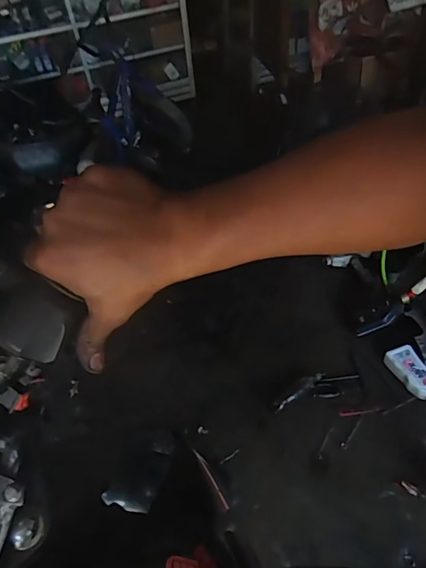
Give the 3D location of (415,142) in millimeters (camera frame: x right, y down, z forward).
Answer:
(131, -92, 279)

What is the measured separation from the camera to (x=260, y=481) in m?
1.217

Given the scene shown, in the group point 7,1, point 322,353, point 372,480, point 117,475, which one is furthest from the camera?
point 7,1

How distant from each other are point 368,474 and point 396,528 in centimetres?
15.5

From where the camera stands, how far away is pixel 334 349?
61.42 inches

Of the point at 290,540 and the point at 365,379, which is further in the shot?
the point at 365,379

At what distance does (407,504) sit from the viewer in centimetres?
115.8

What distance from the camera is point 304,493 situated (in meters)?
1.196

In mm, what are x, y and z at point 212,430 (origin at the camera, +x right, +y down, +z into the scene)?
(-3, 461, 1334)

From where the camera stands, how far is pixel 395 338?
5.008ft

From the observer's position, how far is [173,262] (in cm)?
29.2

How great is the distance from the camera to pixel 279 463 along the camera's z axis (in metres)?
1.256

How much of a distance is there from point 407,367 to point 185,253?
4.377 feet

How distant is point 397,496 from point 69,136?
2.057 meters

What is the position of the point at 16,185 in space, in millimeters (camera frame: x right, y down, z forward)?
(-1085, -541, 2414)

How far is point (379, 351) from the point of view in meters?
1.529

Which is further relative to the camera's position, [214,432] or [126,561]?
[214,432]

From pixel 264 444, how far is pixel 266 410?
0.108 m

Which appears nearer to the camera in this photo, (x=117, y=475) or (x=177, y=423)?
(x=117, y=475)

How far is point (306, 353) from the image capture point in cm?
156.5

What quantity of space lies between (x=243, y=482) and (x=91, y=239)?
1.108 metres

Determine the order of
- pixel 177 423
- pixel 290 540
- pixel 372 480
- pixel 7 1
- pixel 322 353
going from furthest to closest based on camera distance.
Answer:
1. pixel 7 1
2. pixel 322 353
3. pixel 177 423
4. pixel 372 480
5. pixel 290 540

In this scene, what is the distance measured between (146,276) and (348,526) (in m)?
1.146
